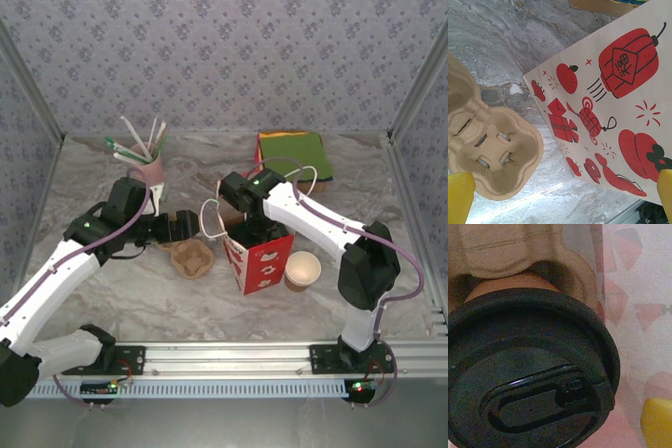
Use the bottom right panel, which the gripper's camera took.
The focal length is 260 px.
Operator: Which one's nearer to the gripper jaws — the brown pulp carrier near x=499, y=230 or the takeout coffee near x=521, y=381?
A: the takeout coffee
B: the brown pulp carrier
Robot: A
